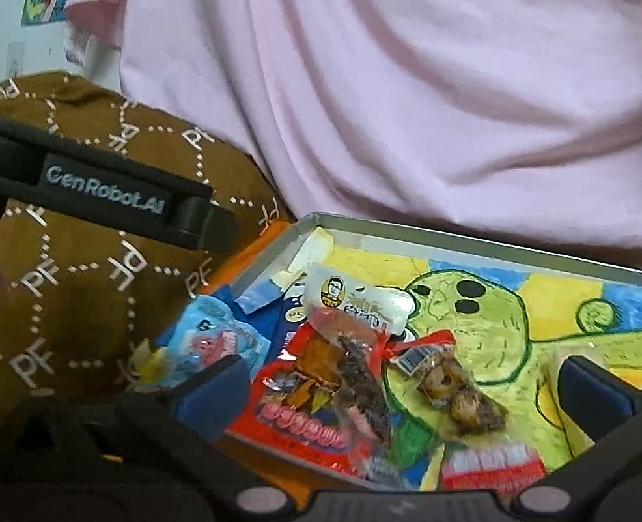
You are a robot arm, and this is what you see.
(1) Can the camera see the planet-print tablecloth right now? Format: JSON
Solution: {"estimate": false}
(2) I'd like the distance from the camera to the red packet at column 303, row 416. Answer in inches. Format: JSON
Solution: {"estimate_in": 10.8}
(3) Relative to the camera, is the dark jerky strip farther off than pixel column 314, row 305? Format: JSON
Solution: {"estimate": false}
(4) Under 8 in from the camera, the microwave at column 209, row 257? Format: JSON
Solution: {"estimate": null}
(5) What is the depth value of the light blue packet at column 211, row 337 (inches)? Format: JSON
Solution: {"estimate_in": 12.3}
